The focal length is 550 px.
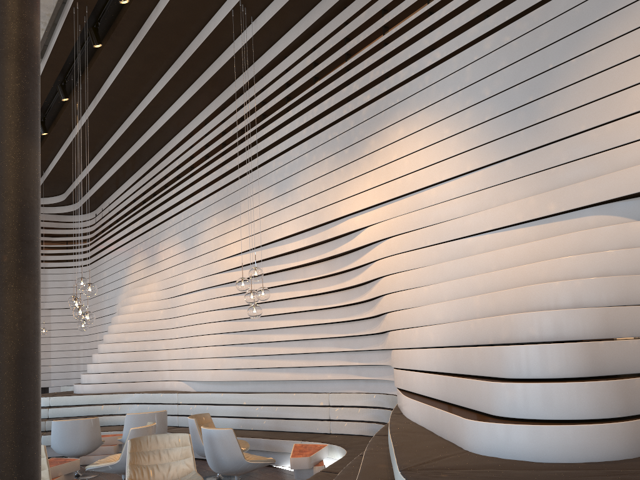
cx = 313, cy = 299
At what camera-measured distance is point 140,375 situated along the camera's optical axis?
383 inches

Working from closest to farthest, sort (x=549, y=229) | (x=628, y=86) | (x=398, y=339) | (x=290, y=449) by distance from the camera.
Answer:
(x=628, y=86), (x=549, y=229), (x=398, y=339), (x=290, y=449)

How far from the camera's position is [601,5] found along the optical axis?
373 cm

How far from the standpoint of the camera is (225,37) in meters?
7.19

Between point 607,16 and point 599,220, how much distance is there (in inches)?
53.9

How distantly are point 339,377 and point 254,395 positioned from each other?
148 cm

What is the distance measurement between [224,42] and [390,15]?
275 cm

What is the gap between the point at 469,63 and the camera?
15.1 feet

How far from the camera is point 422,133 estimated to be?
5.00 m

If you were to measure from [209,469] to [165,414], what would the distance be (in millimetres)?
1009

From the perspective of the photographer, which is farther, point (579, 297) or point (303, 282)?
point (303, 282)

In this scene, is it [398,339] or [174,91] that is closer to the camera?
[398,339]

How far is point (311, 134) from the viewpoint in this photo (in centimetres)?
639

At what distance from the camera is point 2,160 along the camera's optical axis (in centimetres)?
268

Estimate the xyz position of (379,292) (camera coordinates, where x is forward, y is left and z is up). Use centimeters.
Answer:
(556, -67, 8)

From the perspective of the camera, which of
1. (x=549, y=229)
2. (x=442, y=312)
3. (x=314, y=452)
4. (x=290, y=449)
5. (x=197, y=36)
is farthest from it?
(x=197, y=36)

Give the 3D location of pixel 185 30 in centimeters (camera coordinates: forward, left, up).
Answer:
(729, 169, 356)

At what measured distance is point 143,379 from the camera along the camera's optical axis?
9722 millimetres

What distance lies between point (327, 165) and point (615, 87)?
10.2 feet

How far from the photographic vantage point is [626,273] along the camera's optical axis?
10.8ft

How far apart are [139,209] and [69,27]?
4.21 m

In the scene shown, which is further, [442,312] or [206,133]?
[206,133]

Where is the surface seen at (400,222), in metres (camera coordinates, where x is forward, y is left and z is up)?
(5.22, -0.82, 0.73)
